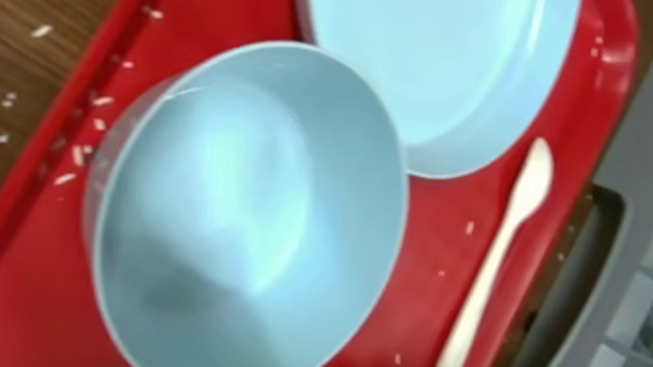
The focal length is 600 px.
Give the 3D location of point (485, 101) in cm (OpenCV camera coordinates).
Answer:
(8.4, -4.3, 31.9)

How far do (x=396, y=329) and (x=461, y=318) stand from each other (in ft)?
0.172

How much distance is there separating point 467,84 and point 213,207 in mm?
154

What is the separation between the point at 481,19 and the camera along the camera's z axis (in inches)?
12.00

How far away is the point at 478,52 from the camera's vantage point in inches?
12.16

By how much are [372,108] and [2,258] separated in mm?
132

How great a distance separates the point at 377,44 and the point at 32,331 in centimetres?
17.8

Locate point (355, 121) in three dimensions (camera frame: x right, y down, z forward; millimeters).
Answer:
(11, -23, 220)

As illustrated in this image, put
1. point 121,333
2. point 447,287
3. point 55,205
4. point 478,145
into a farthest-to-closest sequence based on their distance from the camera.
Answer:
point 447,287
point 478,145
point 55,205
point 121,333

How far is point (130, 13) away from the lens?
192mm

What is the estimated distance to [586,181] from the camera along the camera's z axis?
39.2 centimetres

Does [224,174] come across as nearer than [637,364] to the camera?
Yes

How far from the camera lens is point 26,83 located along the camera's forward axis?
0.587 feet

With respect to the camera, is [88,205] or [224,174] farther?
[224,174]

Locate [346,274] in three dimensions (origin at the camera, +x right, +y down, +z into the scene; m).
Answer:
(0.008, 0.036, 0.235)

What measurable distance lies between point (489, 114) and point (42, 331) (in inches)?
9.25

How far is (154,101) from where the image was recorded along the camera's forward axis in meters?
0.165

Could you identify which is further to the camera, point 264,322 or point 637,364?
point 637,364

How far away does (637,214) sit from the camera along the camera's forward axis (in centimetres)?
40.2

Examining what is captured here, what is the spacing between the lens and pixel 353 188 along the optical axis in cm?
23.7

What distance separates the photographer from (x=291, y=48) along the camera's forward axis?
18.2 centimetres

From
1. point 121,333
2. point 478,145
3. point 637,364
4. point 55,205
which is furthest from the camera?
point 637,364

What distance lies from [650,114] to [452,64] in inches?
8.31
